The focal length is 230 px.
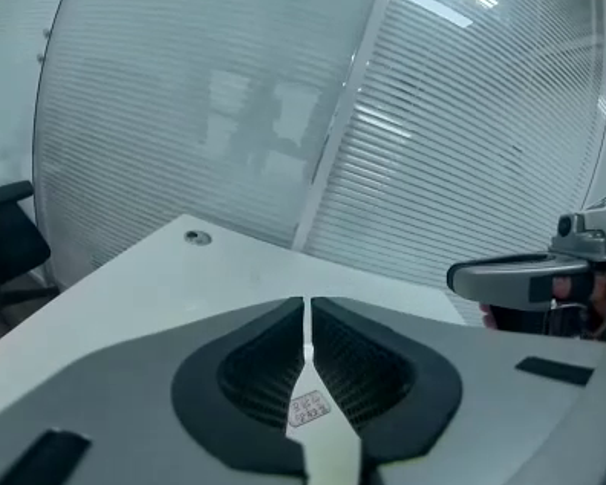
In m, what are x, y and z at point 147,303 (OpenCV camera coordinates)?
(-0.240, 0.106, 0.332)

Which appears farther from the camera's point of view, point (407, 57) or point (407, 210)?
point (407, 210)

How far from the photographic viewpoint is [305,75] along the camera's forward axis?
1.462 feet

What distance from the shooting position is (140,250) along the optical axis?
0.420 m

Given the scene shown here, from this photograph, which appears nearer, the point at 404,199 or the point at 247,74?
the point at 247,74

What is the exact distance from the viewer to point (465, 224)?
0.610 meters

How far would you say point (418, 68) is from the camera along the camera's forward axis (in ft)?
1.390

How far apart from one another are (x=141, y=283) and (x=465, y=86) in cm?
85.0

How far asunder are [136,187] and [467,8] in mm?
1076

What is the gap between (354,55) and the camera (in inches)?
16.49

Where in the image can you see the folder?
(331,478)

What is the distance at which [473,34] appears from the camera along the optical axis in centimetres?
36.5

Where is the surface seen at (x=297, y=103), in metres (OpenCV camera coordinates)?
(-0.014, -0.325, 0.477)

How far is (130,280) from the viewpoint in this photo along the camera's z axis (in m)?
0.351

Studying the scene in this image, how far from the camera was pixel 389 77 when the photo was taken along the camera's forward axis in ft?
1.444

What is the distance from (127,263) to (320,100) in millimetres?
537

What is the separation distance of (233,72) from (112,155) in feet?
1.449
